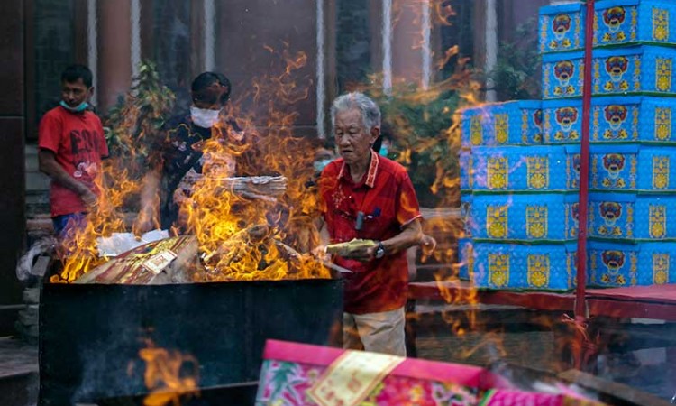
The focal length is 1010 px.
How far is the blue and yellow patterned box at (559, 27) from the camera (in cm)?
623.8
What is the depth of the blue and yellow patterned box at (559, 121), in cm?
621.1
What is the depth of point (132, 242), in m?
5.246
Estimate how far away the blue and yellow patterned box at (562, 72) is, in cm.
624.2
